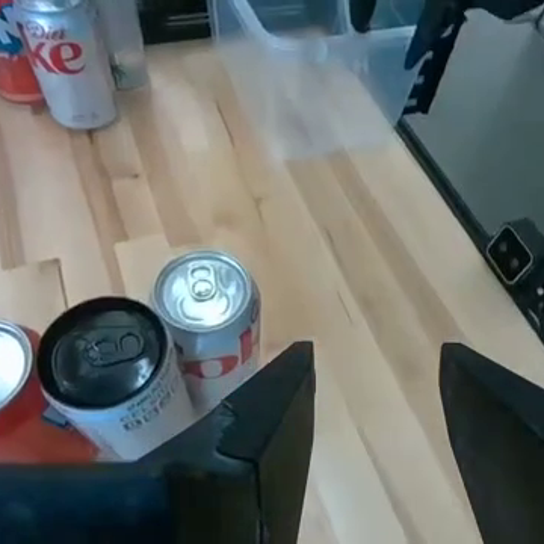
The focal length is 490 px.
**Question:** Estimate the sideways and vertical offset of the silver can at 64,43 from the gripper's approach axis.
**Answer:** Left 242 mm, up 102 mm.

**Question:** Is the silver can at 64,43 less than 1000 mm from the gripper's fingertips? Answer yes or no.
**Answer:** Yes.

